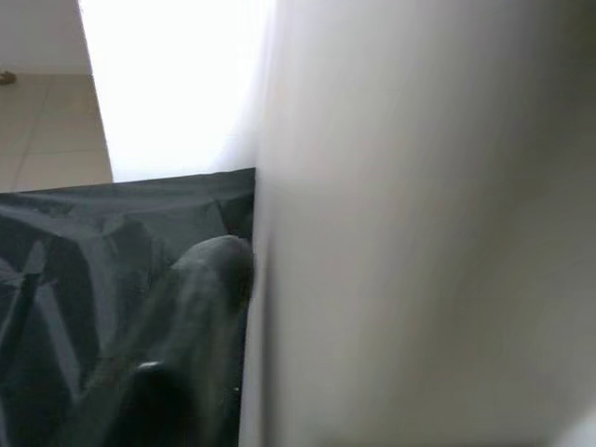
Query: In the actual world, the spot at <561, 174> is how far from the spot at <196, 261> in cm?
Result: 9.0 centimetres
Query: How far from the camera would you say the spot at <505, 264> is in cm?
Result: 10.3 centimetres
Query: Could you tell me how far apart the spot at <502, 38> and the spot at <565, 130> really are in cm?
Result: 2.9 centimetres
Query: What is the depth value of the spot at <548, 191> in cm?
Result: 9.6 centimetres
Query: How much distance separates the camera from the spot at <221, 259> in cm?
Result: 7.7 centimetres
